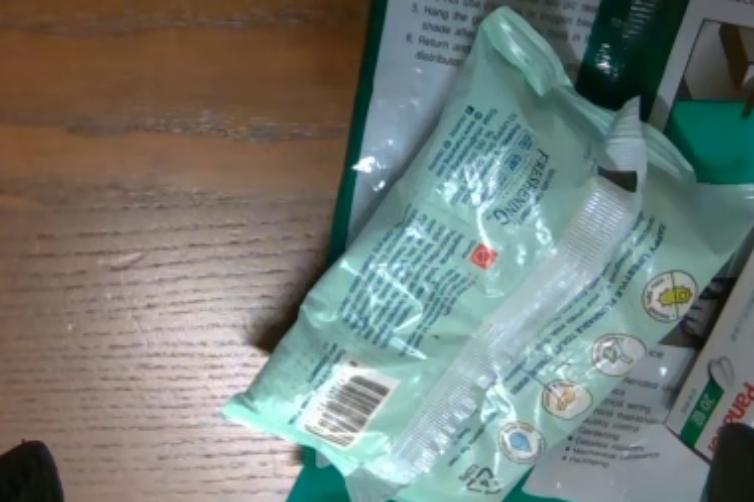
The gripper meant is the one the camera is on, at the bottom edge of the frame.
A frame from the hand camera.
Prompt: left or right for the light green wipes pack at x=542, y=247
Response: right

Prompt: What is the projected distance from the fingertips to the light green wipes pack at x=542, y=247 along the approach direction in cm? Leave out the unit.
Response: 6.4

